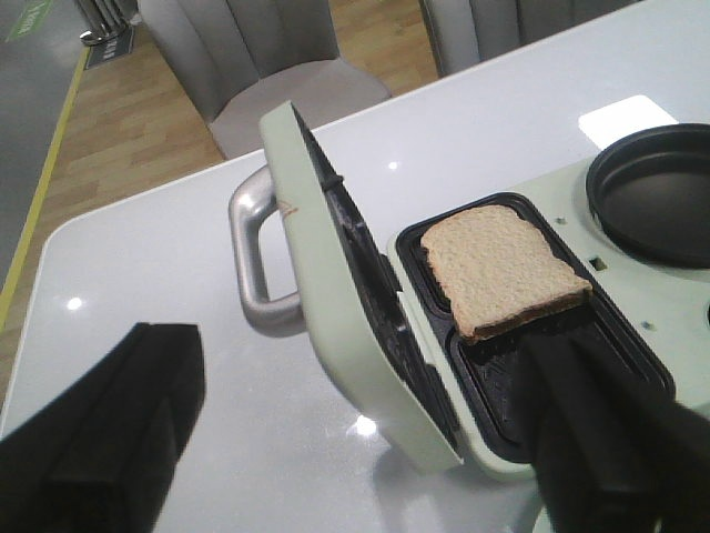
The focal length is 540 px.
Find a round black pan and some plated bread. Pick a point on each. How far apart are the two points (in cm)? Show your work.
Round black pan: pixel (649, 180), depth ≈ 50.6 cm
Plated bread: pixel (496, 269), depth ≈ 45.9 cm
Difference in the image plane ≈ 17.2 cm
Depth difference = 50.6 − 45.9 = 4.7 cm
Straight-line distance = √(difference in the image plane² + depth difference²) = √(17.2² + 4.7²) = 17.8 cm
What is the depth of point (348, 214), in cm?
40.8
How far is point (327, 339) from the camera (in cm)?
25.2
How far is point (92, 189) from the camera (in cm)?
240.2
